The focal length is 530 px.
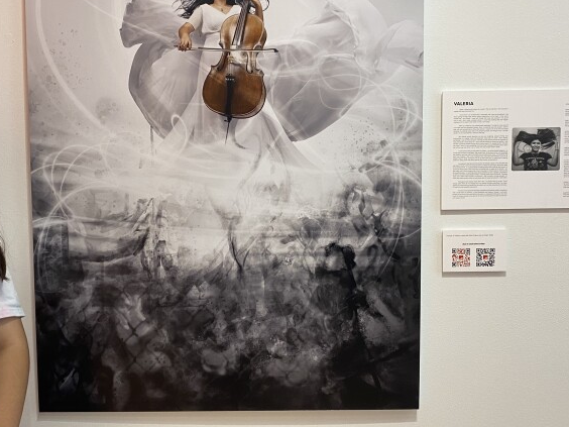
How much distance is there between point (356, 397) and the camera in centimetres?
154

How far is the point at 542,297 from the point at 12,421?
1.41 meters

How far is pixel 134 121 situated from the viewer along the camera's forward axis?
1395 mm

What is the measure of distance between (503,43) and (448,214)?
1.59 feet

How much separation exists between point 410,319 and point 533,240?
1.33ft

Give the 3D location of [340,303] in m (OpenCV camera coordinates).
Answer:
(0.15, 0.24, 1.51)

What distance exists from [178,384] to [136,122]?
727mm

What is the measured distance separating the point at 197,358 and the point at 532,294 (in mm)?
948

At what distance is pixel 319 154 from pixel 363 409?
2.36 feet

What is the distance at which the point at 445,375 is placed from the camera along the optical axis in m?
1.58

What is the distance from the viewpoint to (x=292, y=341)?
1.51 metres

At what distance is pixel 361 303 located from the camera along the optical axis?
1514mm

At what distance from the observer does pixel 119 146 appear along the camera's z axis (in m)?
1.40

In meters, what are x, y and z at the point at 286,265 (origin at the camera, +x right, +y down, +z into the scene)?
(0.00, 0.14, 1.48)

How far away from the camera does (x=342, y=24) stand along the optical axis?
1.41m

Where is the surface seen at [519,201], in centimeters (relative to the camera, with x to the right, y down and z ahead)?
(64, -4, 153)

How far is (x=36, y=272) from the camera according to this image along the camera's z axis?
1.42m

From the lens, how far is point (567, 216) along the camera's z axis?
1558 millimetres
